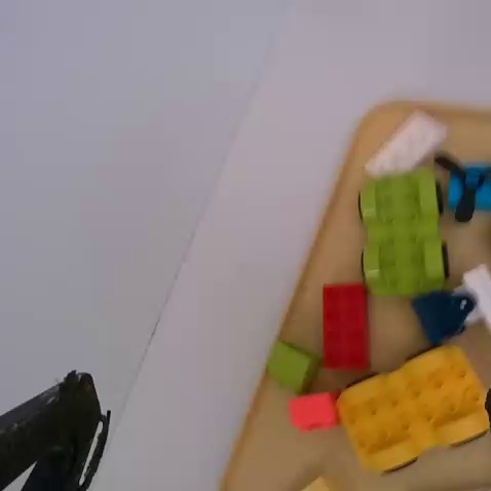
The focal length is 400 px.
I'm about to grab the red brick. How wide is it? Round it. Tell me briefly. The red brick: about 3cm.
Report the depth value at the small green block near (292, 366). Round it. Tell me briefly. It's 26cm away.
Edge to edge, how wide is the coral block near (314, 411)? Round it. Tell me briefly. Around 2cm, I'd say.
What's the actual width across the white block near (408, 144)? Round it. Tell me briefly. 3cm or so.
Work out how far the coral block near (314, 411) is from the camera's viewpoint. Round it. Tell me briefly. The camera is 24cm from the coral block near (314, 411).
The length of the white block near (408, 144) is what? Round it. Tell me briefly. Estimated 5cm.
